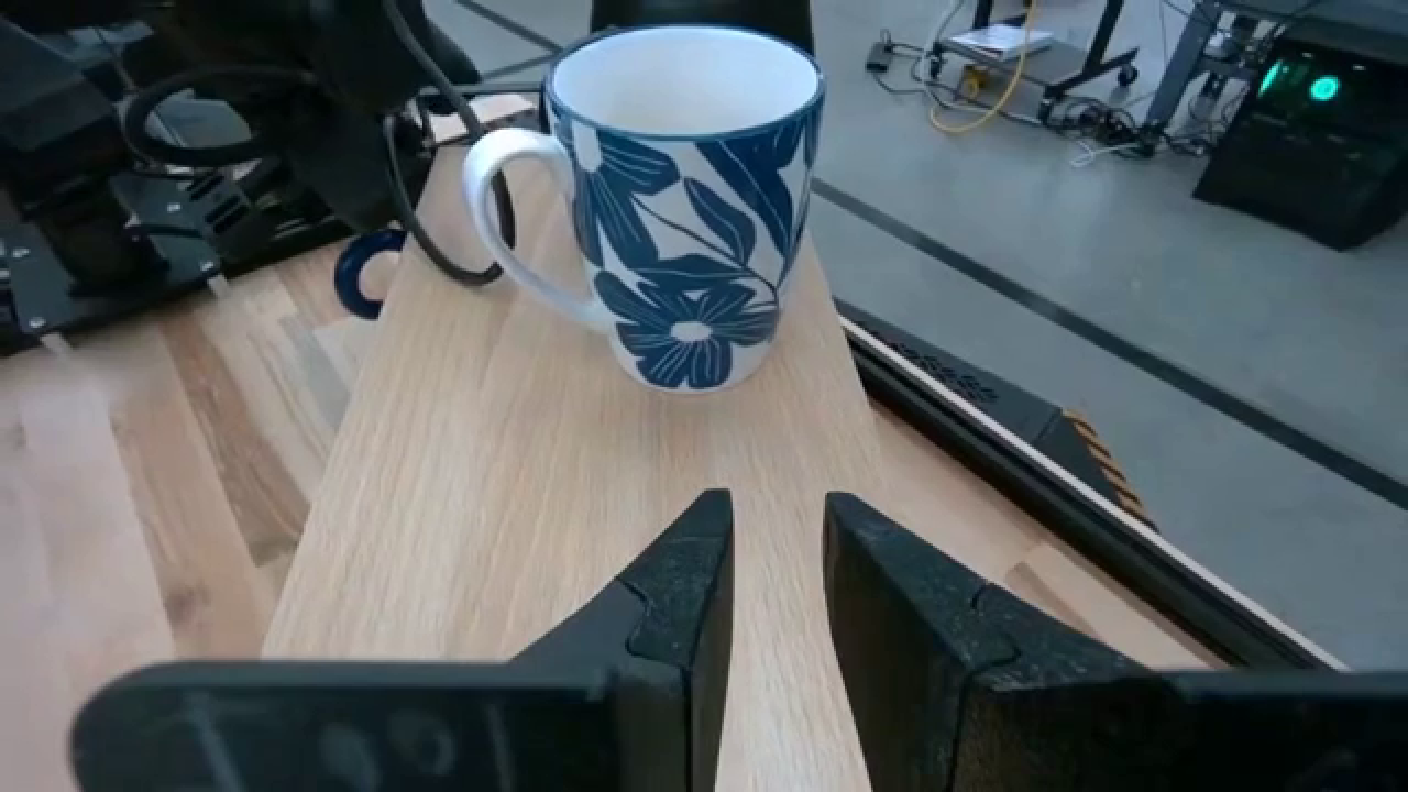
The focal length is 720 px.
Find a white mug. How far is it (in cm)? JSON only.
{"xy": [676, 152], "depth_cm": 17.9}
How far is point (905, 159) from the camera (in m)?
2.323
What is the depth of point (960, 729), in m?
0.064
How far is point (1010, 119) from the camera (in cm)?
252.3
